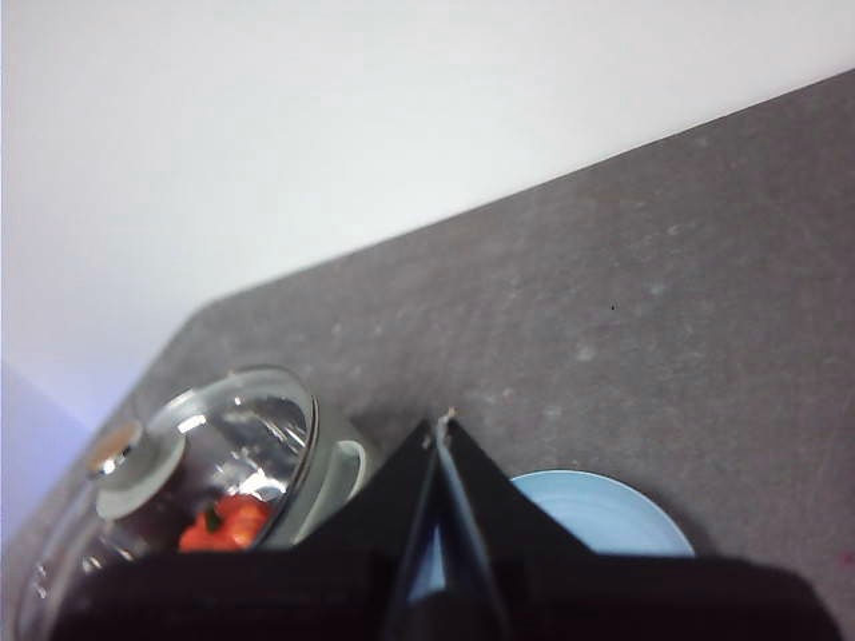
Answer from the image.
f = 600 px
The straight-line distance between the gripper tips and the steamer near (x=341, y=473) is 26.8 centimeters.
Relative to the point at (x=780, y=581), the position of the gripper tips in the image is higher.
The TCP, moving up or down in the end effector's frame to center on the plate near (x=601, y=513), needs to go 18.5 centimeters down.
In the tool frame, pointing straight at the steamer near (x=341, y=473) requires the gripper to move down.
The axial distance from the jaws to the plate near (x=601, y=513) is 20.1 centimeters.
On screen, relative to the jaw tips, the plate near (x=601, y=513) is lower.
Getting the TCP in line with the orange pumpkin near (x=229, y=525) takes 14.3 centimeters left and 21.0 centimeters down.
